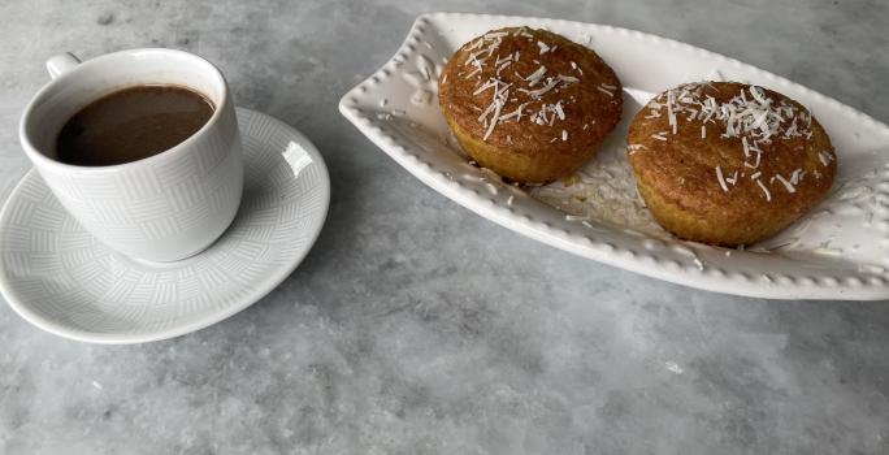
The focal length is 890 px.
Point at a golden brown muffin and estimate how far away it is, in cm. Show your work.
Location: (728, 160)
Edges: (629, 152), (835, 170)
Size in pixels = √((835 − 629)² + (170 − 152)²) = 207 px
Real size ≈ 7.5 cm
Depth = focal length × real size / size in pixels = 890 × 7.5 / 207 = 32.2 cm
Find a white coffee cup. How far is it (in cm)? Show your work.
Location: (148, 185)
Edges: (47, 68), (221, 232)
Size in pixels = √((221 − 47)² + (232 − 68)²) = 239 px
Real size ≈ 7.9 cm
Depth = focal length × real size / size in pixels = 890 × 7.9 / 239 = 29.4 cm
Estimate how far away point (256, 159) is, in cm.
34.6
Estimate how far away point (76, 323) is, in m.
0.28
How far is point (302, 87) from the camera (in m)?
0.41
